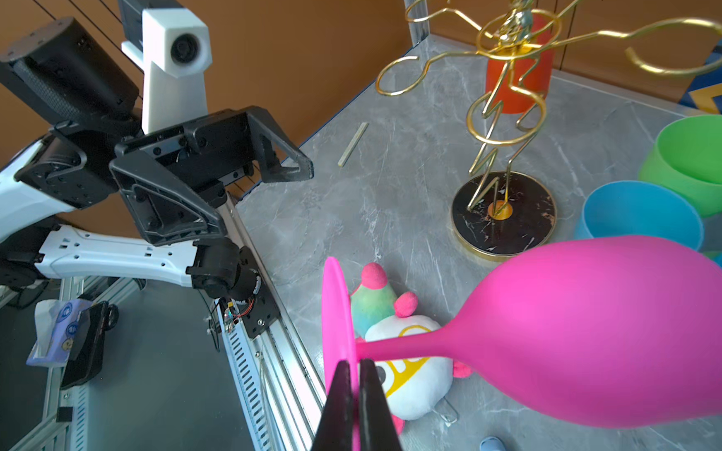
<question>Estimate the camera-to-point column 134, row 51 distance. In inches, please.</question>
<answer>about 7.0 in</answer>
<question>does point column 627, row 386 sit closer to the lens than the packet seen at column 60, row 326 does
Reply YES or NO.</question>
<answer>YES</answer>
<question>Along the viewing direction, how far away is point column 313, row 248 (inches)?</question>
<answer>about 23.0 in</answer>
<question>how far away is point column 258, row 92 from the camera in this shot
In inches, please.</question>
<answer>about 26.5 in</answer>
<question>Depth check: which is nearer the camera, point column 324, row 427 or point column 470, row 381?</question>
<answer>point column 324, row 427</answer>
